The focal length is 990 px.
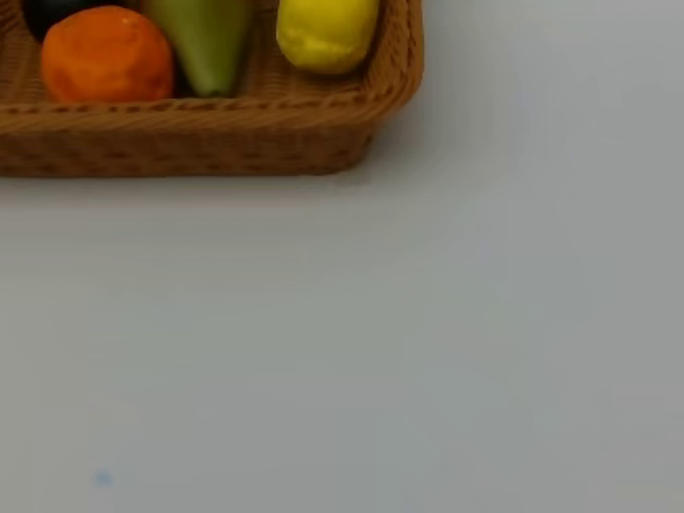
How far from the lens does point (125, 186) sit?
1.828ft

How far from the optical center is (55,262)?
1.698 ft

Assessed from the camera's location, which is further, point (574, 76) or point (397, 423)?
point (574, 76)

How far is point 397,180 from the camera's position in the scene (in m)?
0.553

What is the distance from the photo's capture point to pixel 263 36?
0.634 meters

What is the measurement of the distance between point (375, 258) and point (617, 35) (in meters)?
0.243

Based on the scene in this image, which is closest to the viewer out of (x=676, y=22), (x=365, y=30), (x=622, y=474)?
(x=622, y=474)

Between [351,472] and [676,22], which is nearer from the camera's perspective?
[351,472]

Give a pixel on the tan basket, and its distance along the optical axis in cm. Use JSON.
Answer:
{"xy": [132, 140], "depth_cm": 51.6}

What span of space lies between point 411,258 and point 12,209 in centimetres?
22.4

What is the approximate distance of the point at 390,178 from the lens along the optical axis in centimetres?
55.4

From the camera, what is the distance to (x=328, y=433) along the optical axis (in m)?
0.439

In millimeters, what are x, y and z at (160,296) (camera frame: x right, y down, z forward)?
(-92, 20, 499)

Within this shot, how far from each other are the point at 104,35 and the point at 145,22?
0.025 m

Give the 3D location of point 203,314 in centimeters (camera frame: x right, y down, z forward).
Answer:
(-6.9, 2.9, 48.9)

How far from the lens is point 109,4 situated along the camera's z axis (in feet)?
1.946

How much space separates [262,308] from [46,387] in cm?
11.0

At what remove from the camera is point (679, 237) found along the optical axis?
51.4 centimetres
